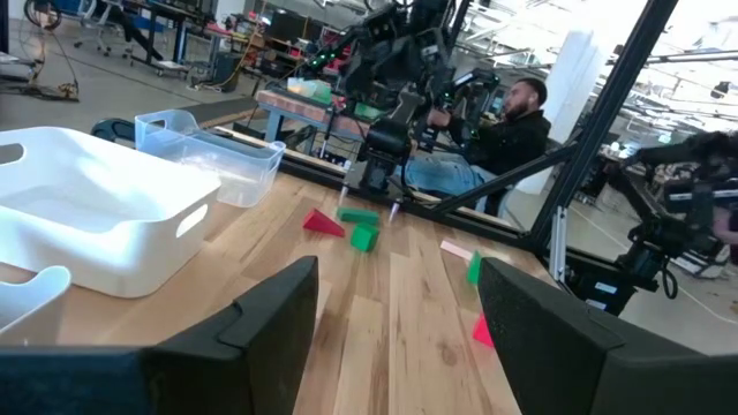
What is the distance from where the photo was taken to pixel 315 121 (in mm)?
1842

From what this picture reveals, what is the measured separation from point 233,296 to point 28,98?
3.752m

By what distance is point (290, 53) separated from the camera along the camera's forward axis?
4062 mm

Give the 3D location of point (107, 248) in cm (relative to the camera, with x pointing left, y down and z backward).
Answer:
(21.1, 3.0, -29.6)

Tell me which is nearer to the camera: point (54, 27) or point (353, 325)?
point (353, 325)

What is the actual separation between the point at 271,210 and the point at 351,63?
0.269 m

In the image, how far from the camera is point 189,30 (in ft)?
13.139

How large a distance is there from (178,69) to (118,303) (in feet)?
15.008

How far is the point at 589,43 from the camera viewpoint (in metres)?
3.623

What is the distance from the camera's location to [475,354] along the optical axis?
1.332ft

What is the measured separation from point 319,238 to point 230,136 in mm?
392

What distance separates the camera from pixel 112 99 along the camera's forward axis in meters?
3.434

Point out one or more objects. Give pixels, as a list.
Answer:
- seated person [506, 127]

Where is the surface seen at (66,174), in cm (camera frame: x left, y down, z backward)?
(34.2, -4.1, -41.4)

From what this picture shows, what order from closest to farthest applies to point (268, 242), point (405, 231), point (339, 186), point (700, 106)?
1. point (268, 242)
2. point (405, 231)
3. point (339, 186)
4. point (700, 106)

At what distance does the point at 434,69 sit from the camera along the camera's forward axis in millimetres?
563

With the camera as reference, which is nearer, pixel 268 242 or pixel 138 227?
pixel 138 227

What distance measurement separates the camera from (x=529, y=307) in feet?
0.264
